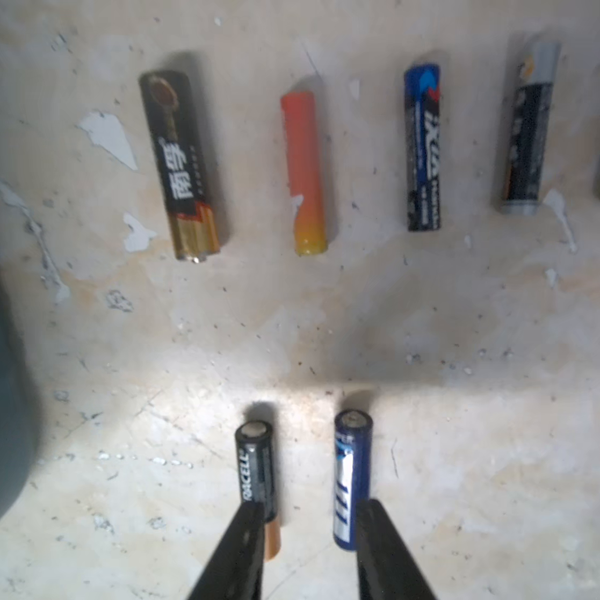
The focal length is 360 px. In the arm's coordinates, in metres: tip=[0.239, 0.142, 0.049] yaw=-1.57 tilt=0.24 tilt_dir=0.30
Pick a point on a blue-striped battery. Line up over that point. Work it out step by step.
Blue-striped battery: pixel (353, 424)
Where the gripper would land: (315, 434)
Gap right in the picture ≈ 0.013 m
Gap up in the picture ≈ 0.009 m
Picture right, in the arm's axes = (cos(yaw), sin(yaw)) = (cos(-1.57), sin(-1.57)) = (0.001, -1.000)
Picture up, in the arm's axes = (-sin(yaw), cos(yaw)) = (1.000, 0.001)
Move = gap right × picture right + gap up × picture up = 0.013 × (0.001, -1.000) + 0.009 × (1.000, 0.001) = (0.009, -0.013) m
Target = tip + move = (0.239, 0.142) + (0.009, -0.013) = (0.248, 0.129) m
Distance to move = √(0.009² + (-0.013)²) = 0.016 m
Already lined up (within 0.02 m)? 0.016 < 0.02, so yes
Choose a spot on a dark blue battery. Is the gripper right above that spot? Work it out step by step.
Dark blue battery: pixel (424, 74)
Where the gripper would land: (315, 434)
Gap right in the picture ≈ 0.027 m
Gap up in the picture ≈ 0.109 m
Picture right, in the arm's axes = (cos(yaw), sin(yaw)) = (cos(-1.57), sin(-1.57)) = (0.001, -1.000)
Picture up, in the arm's axes = (-sin(yaw), cos(yaw)) = (1.000, 0.001)
Move = gap right × picture right + gap up × picture up = 0.027 × (0.001, -1.000) + 0.109 × (1.000, 0.001) = (0.109, -0.027) m
Target = tip + move = (0.239, 0.142) + (0.109, -0.027) = (0.348, 0.115) m
Distance to move = √(0.109² + (-0.027)²) = 0.112 m
Lined up (within 0.02 m)? 0.112 ≥ 0.02, so no
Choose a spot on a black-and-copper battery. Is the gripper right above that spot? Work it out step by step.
Black-and-copper battery: pixel (166, 95)
Where the gripper would land: (315, 434)
Gap right in the picture ≈ -0.043 m
Gap up in the picture ≈ 0.104 m
Picture right, in the arm's axes = (cos(yaw), sin(yaw)) = (cos(-1.57), sin(-1.57)) = (0.001, -1.000)
Picture up, in the arm's axes = (-sin(yaw), cos(yaw)) = (1.000, 0.001)
Move = gap right × picture right + gap up × picture up = -0.043 × (0.001, -1.000) + 0.104 × (1.000, 0.001) = (0.104, 0.043) m
Target = tip + move = (0.239, 0.142) + (0.104, 0.043) = (0.343, 0.185) m
Distance to move = √(0.104² + 0.043²) = 0.113 m
Lined up (within 0.02 m)? 0.113 ≥ 0.02, so no
